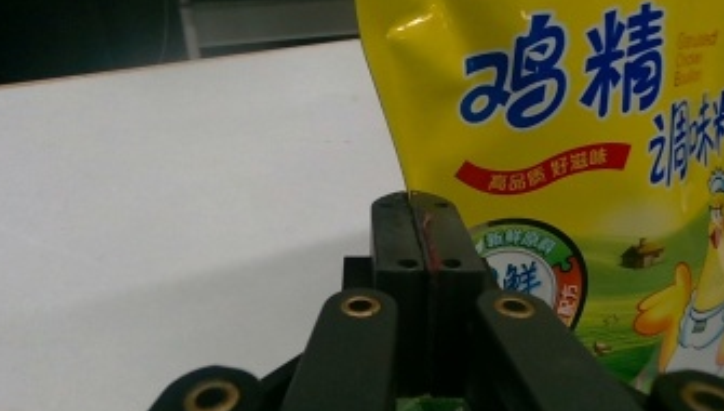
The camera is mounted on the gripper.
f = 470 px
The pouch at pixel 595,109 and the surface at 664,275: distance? 5.4cm
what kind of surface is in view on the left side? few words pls plain white tabletop
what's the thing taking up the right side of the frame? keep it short yellow seasoning packet
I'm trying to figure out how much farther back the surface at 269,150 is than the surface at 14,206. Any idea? 5.6cm
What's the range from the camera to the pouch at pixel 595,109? 10.2cm
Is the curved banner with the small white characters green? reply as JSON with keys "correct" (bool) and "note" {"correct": false, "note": "the curved banner is red, not green"}
